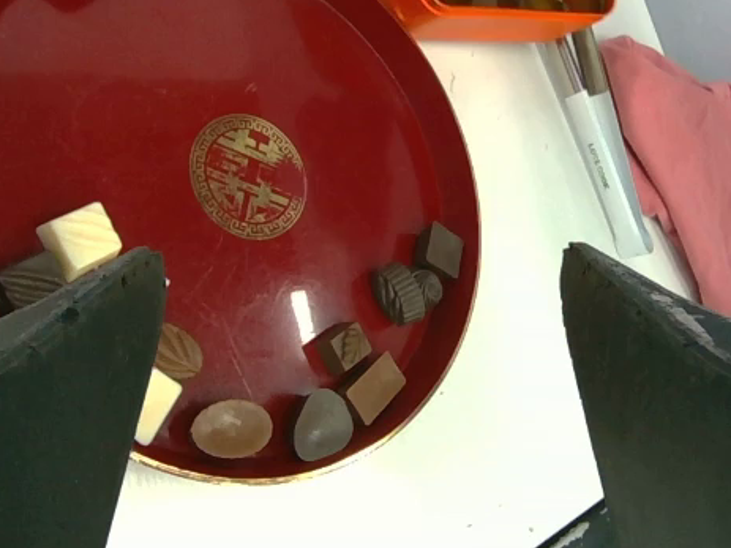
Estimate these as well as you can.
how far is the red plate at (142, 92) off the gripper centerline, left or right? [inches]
4.3 left

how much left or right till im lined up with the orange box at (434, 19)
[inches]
1.8 right

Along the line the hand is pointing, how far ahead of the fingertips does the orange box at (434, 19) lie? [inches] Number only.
11.0

